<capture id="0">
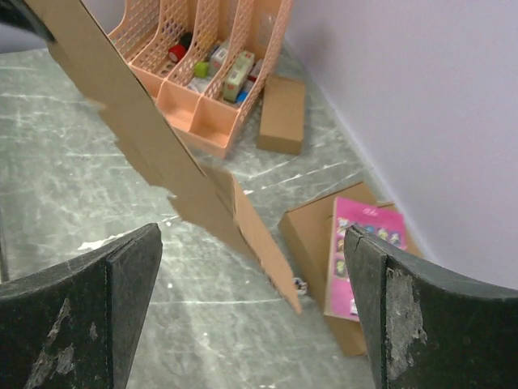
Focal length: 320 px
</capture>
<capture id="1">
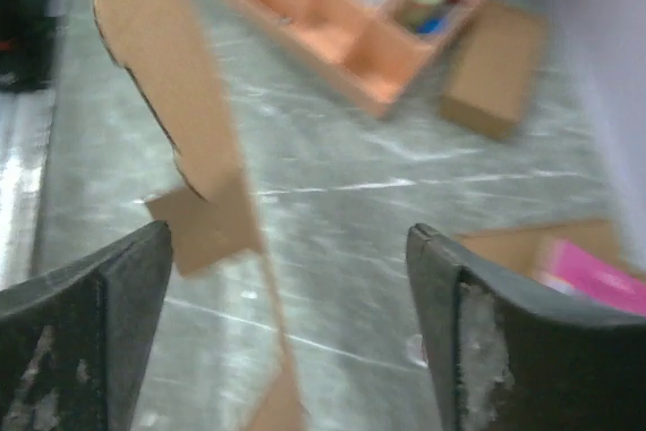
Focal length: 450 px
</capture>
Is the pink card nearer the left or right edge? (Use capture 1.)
right
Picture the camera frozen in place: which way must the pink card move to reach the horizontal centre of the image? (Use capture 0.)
left
